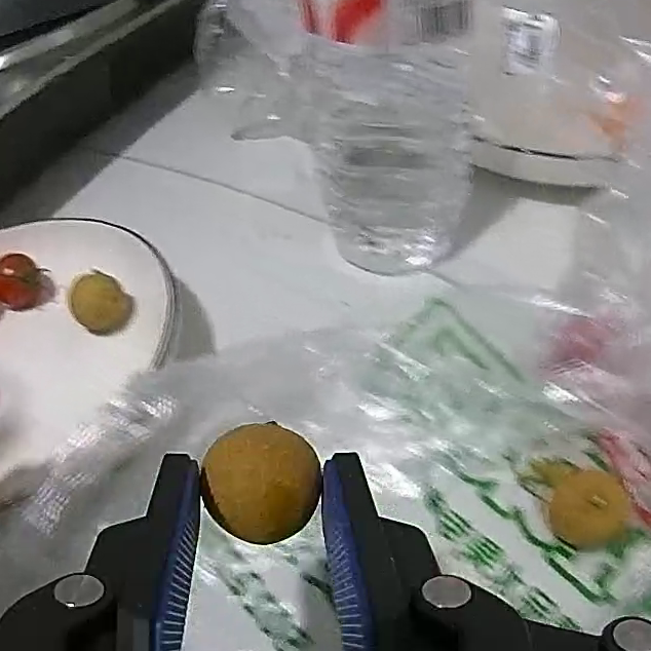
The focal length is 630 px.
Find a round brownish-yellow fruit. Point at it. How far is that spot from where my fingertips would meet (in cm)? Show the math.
Where the fingertips would meet: pixel (263, 479), depth ≈ 12.9 cm
Round brownish-yellow fruit: pixel (259, 480), depth ≈ 11.6 cm
Ahead = object depth - fingertip depth = 11.6 - 12.9 = -1.3 cm
Right of the fingertips ≈ -0.1 cm
Down from the fingertips ≈ -0.4 cm
Distance = sqrt(ahead^2 + right^2 + down^2) = sqrt((-1.3)^2 + (-0.1)^2 + (-0.4)^2) = 1.4 cm
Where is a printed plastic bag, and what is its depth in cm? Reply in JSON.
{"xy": [484, 454], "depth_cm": 20.2}
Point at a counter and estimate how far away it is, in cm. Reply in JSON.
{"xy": [226, 219], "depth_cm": 33.9}
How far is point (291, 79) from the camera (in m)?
0.349
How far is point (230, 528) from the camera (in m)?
0.117
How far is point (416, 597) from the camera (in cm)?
7.6
